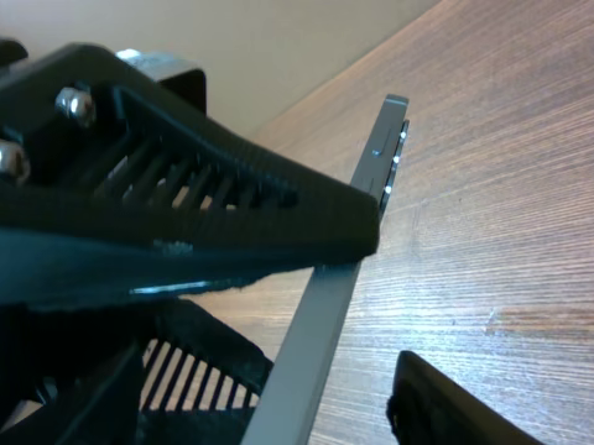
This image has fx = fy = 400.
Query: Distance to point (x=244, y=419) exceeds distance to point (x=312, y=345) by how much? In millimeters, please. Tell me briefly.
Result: Looks like 50mm.
